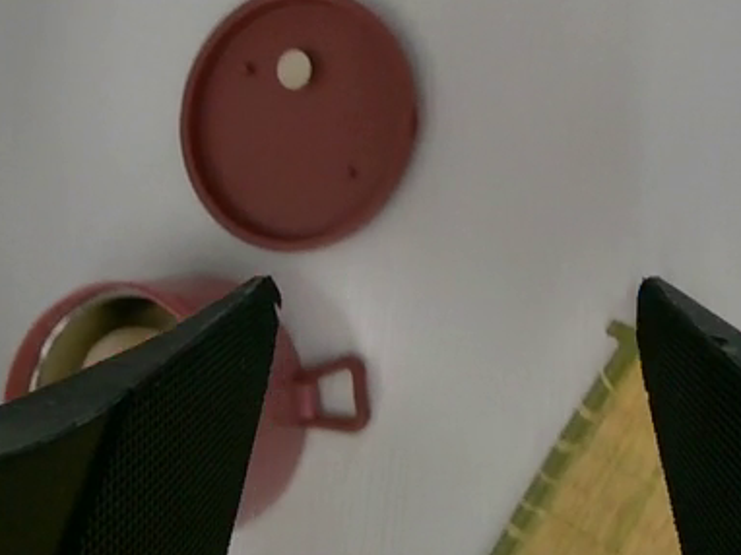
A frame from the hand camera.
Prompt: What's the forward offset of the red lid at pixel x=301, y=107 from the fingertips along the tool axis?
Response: 219 mm.

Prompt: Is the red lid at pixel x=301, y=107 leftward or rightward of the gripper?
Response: Left.

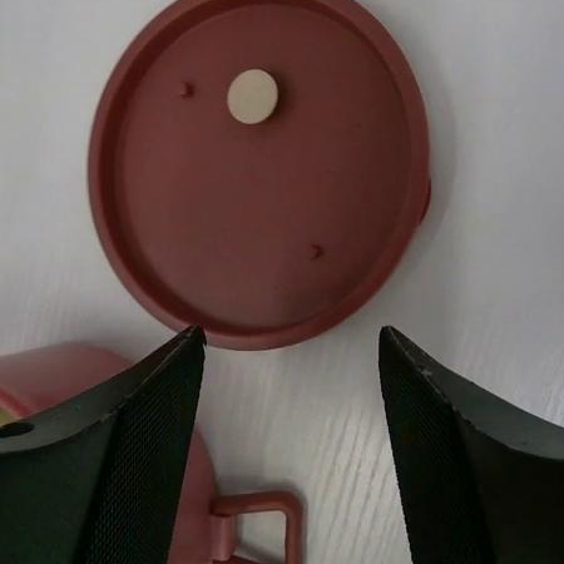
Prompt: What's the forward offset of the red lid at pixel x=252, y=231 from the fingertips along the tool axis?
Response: 59 mm.

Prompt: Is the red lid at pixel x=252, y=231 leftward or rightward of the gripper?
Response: Left.

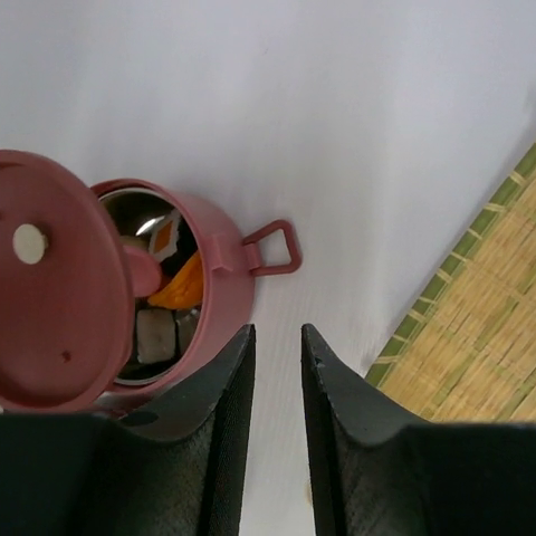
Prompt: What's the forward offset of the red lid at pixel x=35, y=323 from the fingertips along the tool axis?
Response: 52 mm.

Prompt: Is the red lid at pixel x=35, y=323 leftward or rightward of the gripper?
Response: Left.

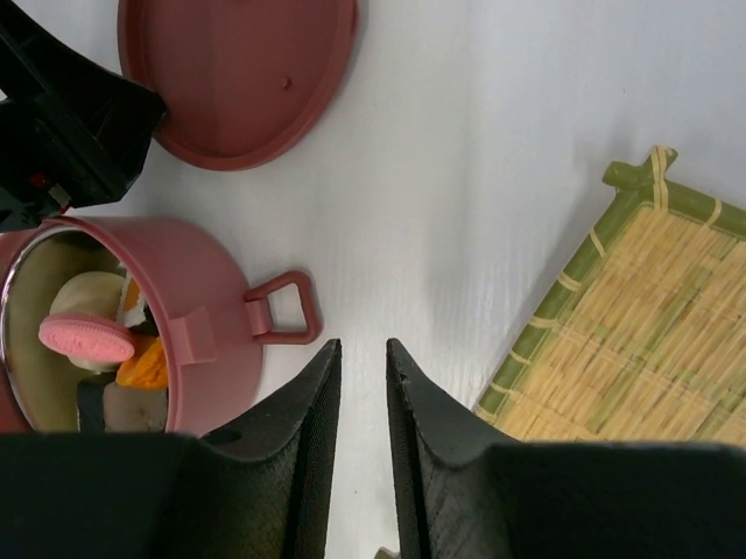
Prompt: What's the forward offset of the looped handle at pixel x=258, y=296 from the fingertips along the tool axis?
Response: 71 mm.

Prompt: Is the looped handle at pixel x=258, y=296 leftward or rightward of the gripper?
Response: Left.

